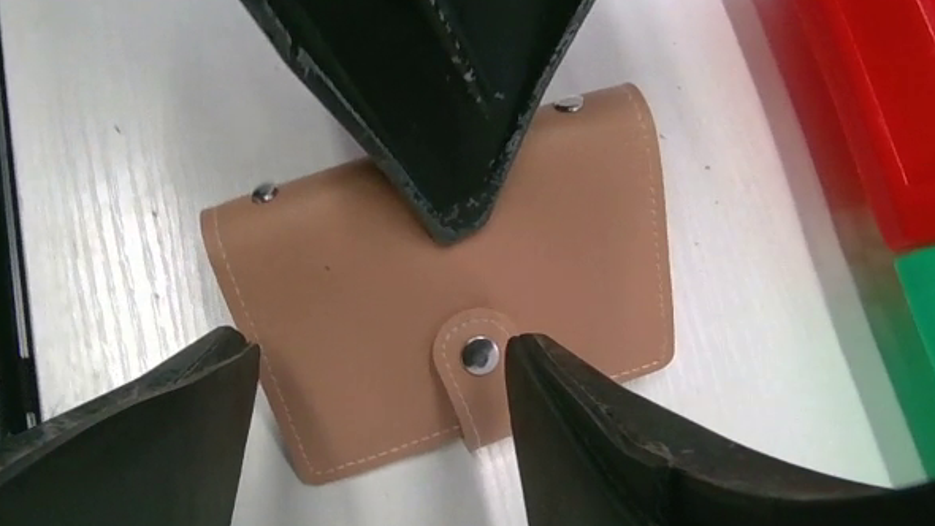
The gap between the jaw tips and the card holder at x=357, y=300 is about 1.7 cm.
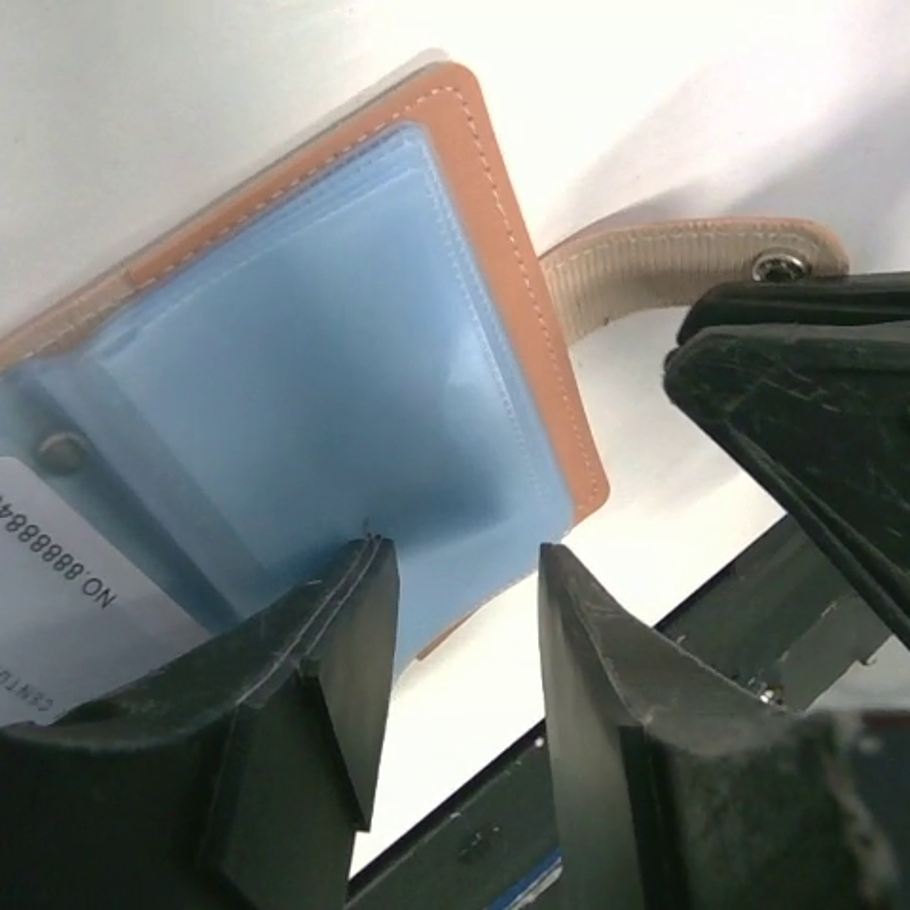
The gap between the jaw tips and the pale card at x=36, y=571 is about 6.8 cm.
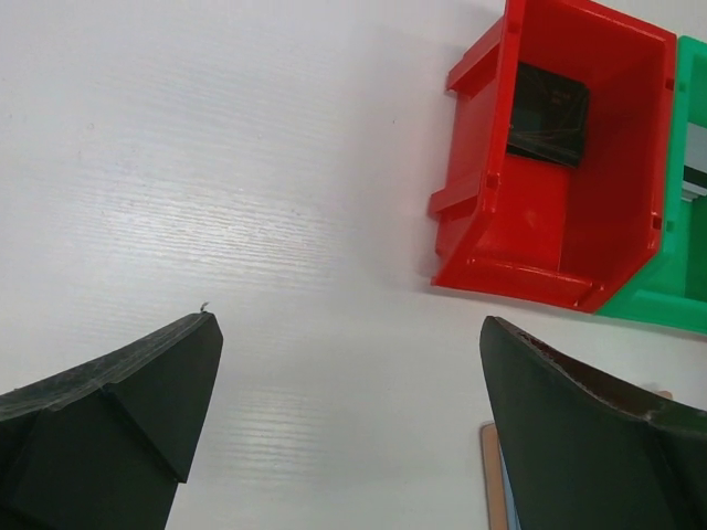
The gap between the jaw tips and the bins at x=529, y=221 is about 23.9 cm.
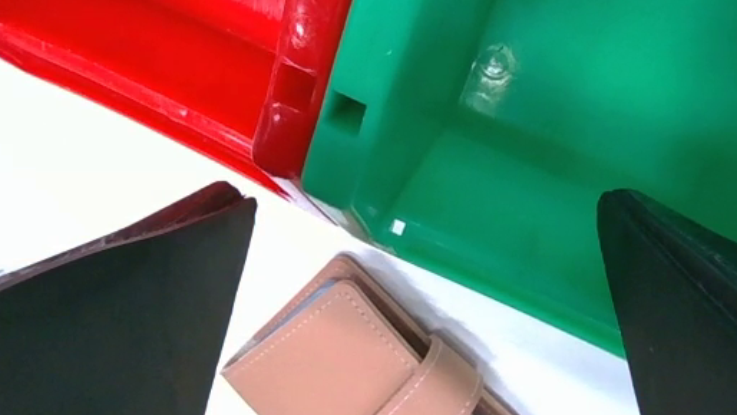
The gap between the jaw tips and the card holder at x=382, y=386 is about 8.6 cm.
